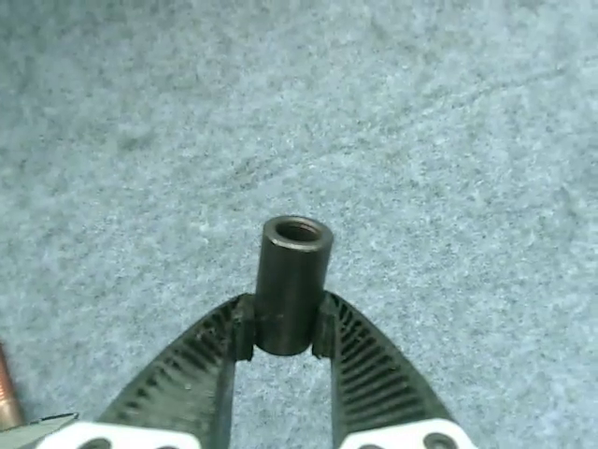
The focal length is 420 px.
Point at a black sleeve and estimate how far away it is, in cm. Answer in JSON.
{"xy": [292, 277], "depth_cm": 10.8}
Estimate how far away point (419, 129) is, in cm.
19.3
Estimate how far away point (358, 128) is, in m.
0.194
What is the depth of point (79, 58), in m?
0.204
